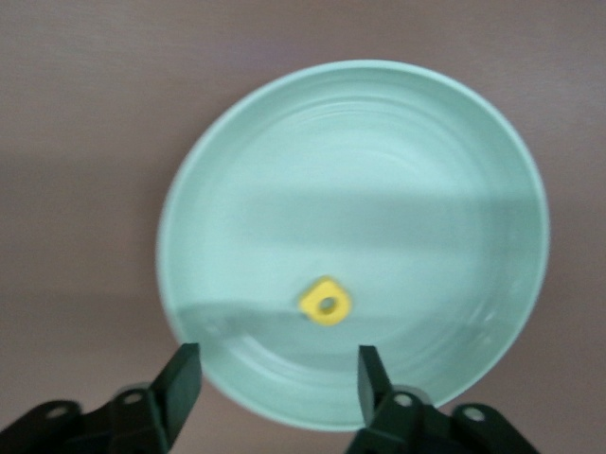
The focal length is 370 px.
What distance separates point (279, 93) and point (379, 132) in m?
0.06

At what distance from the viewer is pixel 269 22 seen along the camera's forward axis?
0.18m

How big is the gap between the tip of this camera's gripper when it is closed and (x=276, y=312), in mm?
50

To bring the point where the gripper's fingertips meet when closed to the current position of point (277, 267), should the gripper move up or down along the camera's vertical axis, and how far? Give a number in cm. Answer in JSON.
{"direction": "up", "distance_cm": 3.8}

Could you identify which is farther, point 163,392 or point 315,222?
point 315,222

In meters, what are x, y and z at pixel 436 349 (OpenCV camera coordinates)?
(0.079, 0.073, 0.220)

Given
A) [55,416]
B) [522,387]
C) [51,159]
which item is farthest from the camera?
[522,387]

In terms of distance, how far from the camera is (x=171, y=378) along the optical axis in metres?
0.13

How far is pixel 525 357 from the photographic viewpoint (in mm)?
239

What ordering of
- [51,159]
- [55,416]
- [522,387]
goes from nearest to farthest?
[55,416] → [51,159] → [522,387]

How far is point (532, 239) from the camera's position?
0.628 feet

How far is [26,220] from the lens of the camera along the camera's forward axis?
7.56 inches

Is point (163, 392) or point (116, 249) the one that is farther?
point (116, 249)

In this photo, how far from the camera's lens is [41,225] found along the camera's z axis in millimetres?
193

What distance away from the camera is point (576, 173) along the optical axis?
21.0 centimetres

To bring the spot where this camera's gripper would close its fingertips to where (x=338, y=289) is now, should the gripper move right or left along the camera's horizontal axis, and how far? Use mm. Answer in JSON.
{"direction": "right", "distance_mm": 30}

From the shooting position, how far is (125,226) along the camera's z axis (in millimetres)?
197

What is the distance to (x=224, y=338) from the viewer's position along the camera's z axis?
0.21 m

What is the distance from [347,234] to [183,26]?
0.436ft

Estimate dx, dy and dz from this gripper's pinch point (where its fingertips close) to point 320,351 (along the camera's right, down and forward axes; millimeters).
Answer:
(20, 15, 57)

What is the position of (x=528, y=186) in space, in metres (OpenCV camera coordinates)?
(0.112, -0.021, 0.183)

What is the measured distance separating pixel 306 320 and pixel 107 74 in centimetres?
16.6

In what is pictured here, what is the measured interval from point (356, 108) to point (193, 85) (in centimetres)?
8.2

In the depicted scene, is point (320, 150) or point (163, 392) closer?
point (163, 392)

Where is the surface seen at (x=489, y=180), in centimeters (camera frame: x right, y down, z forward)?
(9.6, -2.5, 19.1)

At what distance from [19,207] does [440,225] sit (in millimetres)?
226

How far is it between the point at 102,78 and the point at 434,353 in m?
0.23
